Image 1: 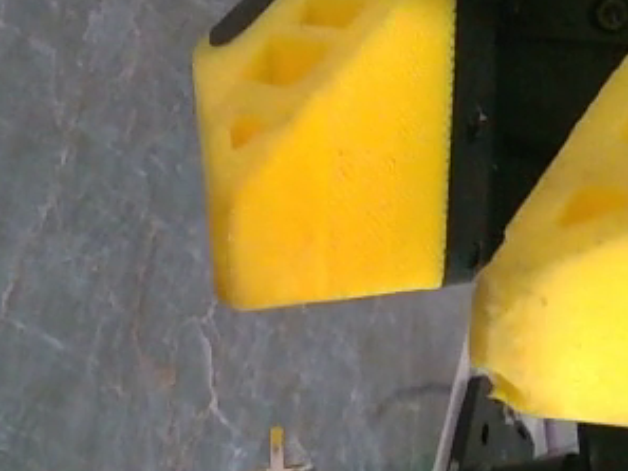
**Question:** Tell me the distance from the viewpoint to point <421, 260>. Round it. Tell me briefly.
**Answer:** Somewhere near 14 cm.

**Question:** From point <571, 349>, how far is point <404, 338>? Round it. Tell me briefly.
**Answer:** Best guess: 40 cm.

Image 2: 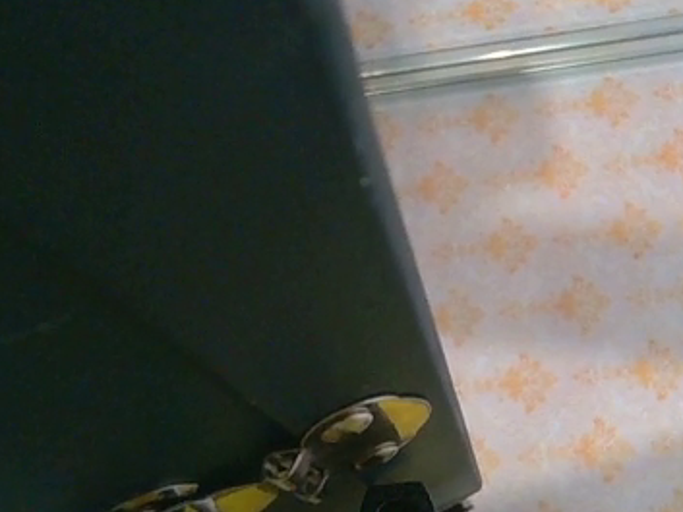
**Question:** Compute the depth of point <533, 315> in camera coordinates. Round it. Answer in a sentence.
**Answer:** It's 74 cm away.

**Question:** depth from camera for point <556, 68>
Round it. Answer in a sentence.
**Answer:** It's about 80 cm away.

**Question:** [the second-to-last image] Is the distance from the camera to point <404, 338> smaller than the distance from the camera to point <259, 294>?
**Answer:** no

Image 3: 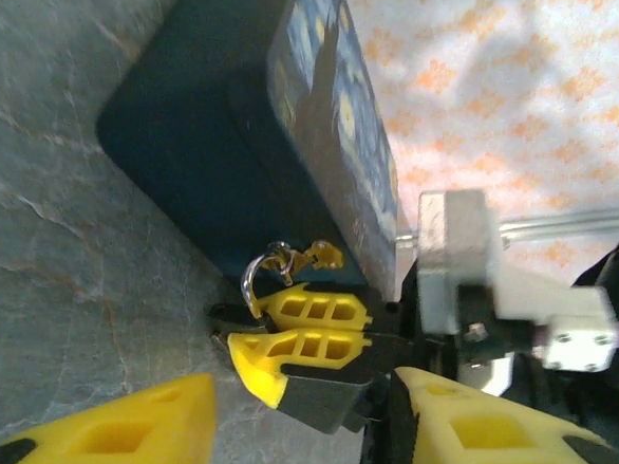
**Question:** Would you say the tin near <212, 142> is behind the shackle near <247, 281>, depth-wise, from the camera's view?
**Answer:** no

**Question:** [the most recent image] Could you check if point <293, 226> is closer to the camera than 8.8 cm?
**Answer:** no

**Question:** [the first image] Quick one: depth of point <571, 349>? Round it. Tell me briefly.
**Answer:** 8 cm, roughly.

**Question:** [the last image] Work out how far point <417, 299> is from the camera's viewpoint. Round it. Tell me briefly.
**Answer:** Looks like 19 cm.

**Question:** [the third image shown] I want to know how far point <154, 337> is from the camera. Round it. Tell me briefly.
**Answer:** Close to 17 cm.

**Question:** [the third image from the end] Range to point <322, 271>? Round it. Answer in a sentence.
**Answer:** The camera is 11 cm from point <322, 271>.

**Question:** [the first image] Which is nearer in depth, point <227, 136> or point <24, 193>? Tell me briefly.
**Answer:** Point <227, 136>.

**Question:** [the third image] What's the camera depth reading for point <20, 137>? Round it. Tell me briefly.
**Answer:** 13 cm or so.

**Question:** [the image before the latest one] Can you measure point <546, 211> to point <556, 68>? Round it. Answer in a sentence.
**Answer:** My estimate is 16 cm.

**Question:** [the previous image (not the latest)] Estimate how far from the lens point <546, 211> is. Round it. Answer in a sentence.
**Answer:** It's 77 cm away.

